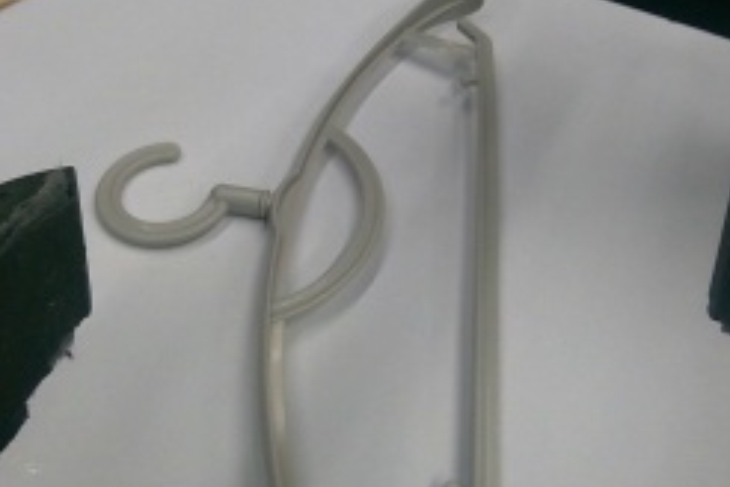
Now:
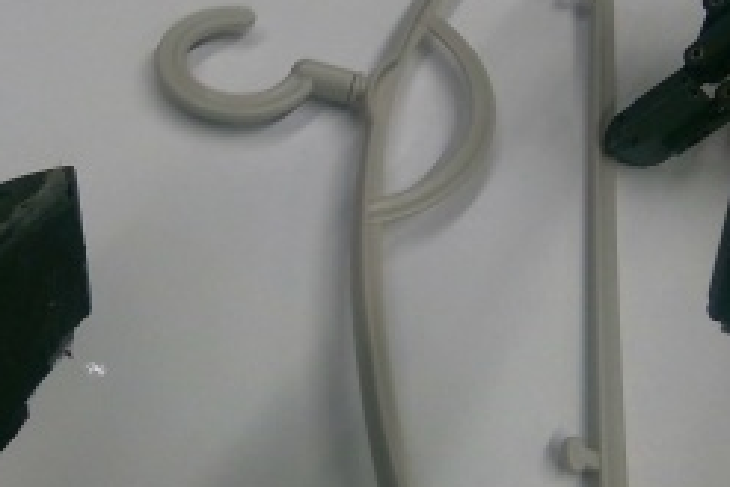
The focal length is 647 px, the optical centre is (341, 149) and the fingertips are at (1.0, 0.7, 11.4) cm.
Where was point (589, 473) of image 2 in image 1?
out of view
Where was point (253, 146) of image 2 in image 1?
[178, 265]
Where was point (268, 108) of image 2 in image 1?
[191, 229]
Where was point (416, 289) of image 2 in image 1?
[314, 371]
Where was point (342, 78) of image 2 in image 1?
[252, 197]
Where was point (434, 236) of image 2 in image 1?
[333, 321]
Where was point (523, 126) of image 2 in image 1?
[414, 215]
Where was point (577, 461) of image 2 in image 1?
out of view
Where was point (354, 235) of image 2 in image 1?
[261, 331]
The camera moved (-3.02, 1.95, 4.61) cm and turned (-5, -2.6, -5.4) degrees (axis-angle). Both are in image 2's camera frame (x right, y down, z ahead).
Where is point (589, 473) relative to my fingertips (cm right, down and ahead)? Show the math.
Match in image 1: out of view, so can't triangulate
Depth by eye ≈ 18.7 cm
Right of the camera = (x - centre x) × depth / focal length = (589 - 341) × 18.7 / 647 = 7.2 cm
Down from the camera = (y - centre y) × depth / focal length = (473 - 149) × 18.7 / 647 = 9.4 cm
Offset = (right, down, depth) - fingertips = (7.2, 9.4, 18.7) - (1.0, 0.7, 11.4) = (6.2, 8.7, 7.3) cm
Is that point where the fingertips would close? no
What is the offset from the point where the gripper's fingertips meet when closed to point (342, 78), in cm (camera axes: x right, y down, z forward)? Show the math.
Match in image 1: (252, 197)
Lens distortion: small
Corrected for the turn = (252, 197) rotated by (5, 2.6, 5.4) degrees = (280, 133)
Shift in x = 280 - 342 = -62 px
Pixels from centre = 280 - 341 = -61 px
Depth = (focal length × move right - pixels from centre × move ahead) / shift = (647 × (-3.02) - (-61) × 4.61) / (-62) = (-1953.94 - (-281.21)) / (-62) = -1672.73 / (-62) = 27.0 cm
Right of the camera = (x - centre x) × depth / focal length = (342 - 341) × 27.0 / 647 = 0.0 cm
Down from the camera = (y - centre y) × depth / focal length = (78 - 149) × 27.0 / 647 = -3.0 cm
Offset = (right, down, depth) - fingertips = (0.0, -3.0, 27.0) - (1.0, 0.7, 11.4) = (-1.0, -3.7, 15.6) cm
Is that point where the fingertips would close? no
